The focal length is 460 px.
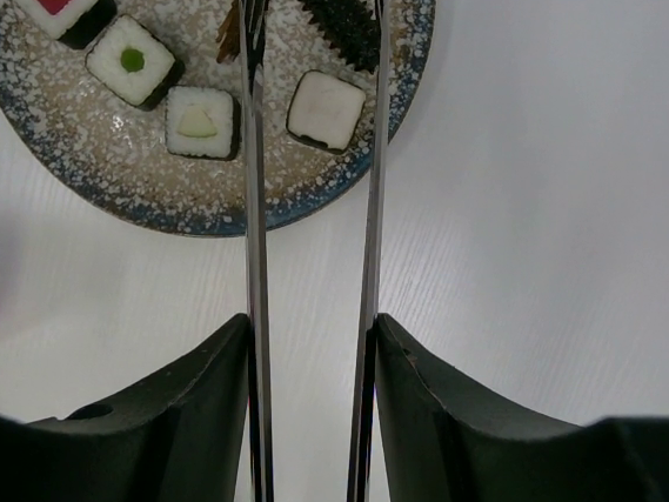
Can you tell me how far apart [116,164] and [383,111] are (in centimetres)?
17.5

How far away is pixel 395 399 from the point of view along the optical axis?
0.346 ft

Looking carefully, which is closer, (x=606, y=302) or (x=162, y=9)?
(x=162, y=9)

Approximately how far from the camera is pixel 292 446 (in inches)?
13.36

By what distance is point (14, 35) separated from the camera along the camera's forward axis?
10.98 inches

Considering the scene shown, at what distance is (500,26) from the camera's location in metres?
0.29

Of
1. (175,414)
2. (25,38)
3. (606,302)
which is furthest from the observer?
(606,302)

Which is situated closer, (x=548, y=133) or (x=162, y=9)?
(x=162, y=9)

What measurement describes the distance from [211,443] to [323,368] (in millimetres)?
246

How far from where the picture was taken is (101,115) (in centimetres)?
29.2

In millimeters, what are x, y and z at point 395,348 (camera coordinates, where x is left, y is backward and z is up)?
(-15, -112, -24)

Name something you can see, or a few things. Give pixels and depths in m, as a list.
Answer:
- white roll [326,111]: 0.272 m
- plate [88,138]: 0.293 m
- green-centred roll [132,59]: 0.267 m

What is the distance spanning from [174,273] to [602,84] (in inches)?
12.23

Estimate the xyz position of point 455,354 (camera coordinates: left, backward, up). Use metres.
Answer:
(-0.087, -0.330, -0.074)

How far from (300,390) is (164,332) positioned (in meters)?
0.11

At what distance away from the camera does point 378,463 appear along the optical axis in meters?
0.34

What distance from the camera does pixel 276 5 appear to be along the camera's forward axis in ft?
0.93

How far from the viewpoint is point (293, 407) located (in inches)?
13.15
